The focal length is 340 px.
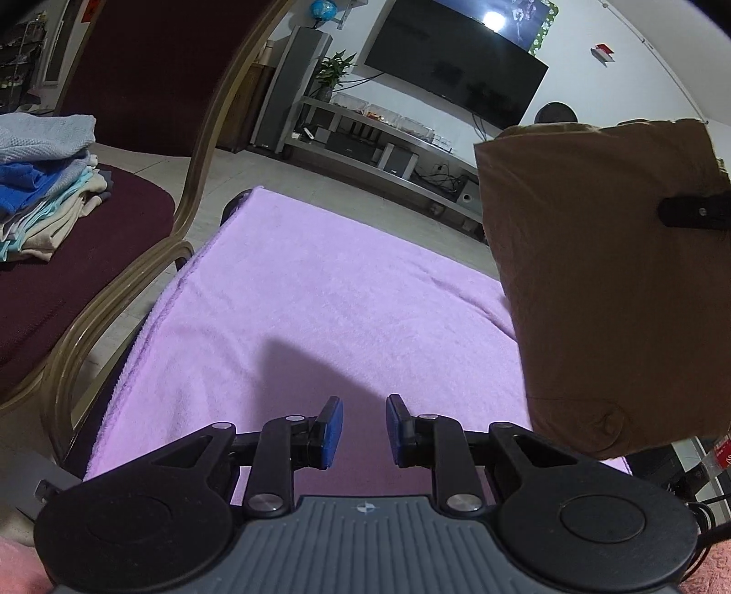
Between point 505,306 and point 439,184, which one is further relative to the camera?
point 439,184

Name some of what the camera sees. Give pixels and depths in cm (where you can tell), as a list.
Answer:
- purple cloth (320, 302): 40.3 cm
- khaki garment (603, 283)

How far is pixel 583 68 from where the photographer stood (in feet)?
5.491

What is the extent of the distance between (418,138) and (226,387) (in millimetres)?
2246

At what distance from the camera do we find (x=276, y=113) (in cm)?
191.8

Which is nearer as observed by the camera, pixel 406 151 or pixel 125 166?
pixel 125 166

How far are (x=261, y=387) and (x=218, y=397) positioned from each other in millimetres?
41

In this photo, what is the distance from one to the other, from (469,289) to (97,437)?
60.8 cm

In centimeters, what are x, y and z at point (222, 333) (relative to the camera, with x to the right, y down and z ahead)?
(-13.6, 1.0, 30.0)

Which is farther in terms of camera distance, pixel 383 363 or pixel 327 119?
pixel 327 119

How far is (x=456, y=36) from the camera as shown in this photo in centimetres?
168.1

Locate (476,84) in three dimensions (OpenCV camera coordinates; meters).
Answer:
(0.778, -1.692, 1.894)

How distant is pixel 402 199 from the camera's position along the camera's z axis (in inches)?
94.82

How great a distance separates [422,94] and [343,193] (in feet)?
3.212

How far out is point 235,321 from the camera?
320 millimetres

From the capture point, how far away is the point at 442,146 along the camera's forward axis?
86.04 inches

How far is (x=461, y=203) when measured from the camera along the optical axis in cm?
233.2

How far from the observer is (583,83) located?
175.0cm
